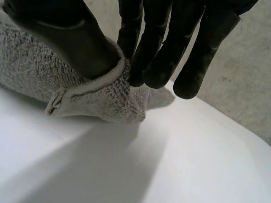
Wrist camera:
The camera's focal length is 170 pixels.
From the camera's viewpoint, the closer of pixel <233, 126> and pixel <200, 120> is pixel <200, 120>.
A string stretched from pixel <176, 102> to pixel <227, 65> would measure 24 cm.
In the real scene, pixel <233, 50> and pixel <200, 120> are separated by 28 cm, point to point.
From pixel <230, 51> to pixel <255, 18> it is 11 cm.
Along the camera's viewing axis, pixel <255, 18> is 51 cm out.
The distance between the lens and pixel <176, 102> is 50 cm.
